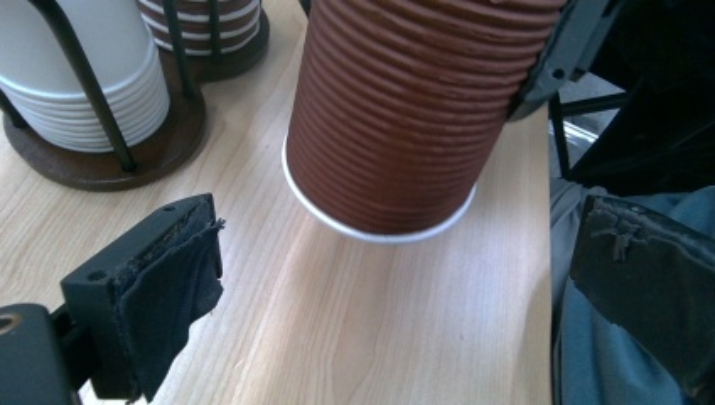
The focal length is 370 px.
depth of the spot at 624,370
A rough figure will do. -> 20 centimetres
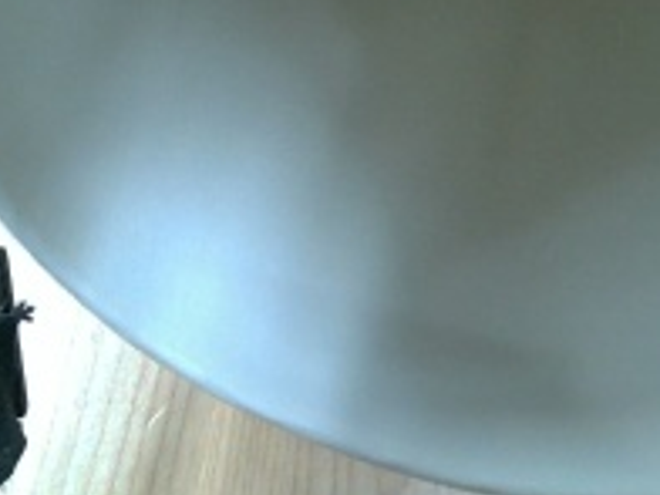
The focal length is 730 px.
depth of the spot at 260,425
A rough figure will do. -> 17 centimetres
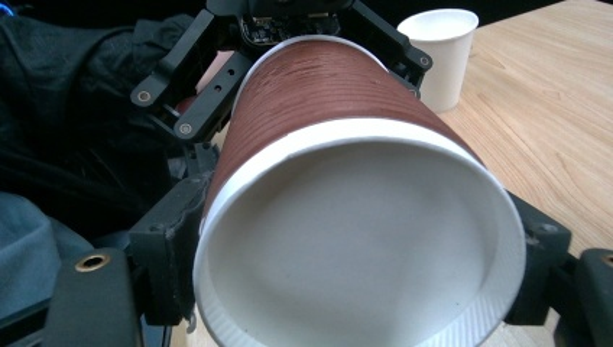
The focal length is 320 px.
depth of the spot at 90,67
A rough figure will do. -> 26 centimetres
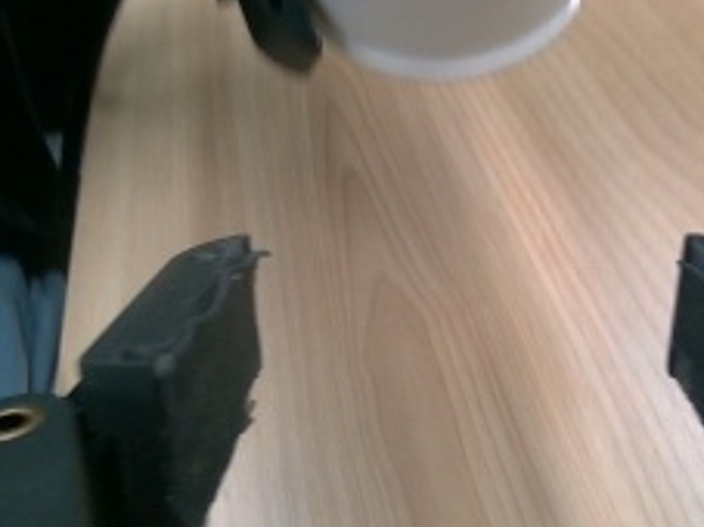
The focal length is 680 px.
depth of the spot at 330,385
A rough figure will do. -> 22 centimetres
